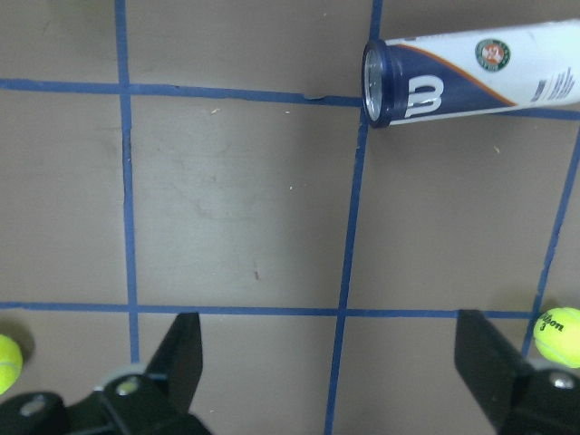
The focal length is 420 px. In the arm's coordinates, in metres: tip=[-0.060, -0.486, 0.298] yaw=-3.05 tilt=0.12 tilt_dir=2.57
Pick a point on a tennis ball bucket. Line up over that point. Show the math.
Tennis ball bucket: at (508, 68)
Going straight down, the gripper lands at: (288, 175)
Gap right in the picture ≈ 0.188 m
Gap up in the picture ≈ 0.100 m
Picture right, in the arm's axes = (cos(yaw), sin(yaw)) = (cos(-3.05), sin(-3.05)) = (-0.996, -0.091)
Picture up, in the arm's axes = (-sin(yaw), cos(yaw)) = (0.091, -0.996)
Move = gap right · picture right + gap up · picture up = 0.188 · (-0.996, -0.091) + 0.100 · (0.091, -0.996) = (-0.178, -0.117) m
New position = tip + move = (-0.060, -0.486) + (-0.178, -0.117) = (-0.238, -0.603) m
Distance to move = √((-0.178)² + (-0.117)²) = 0.213 m
Lined up already (within 0.02 m)? 0.213 ≥ 0.02, so no
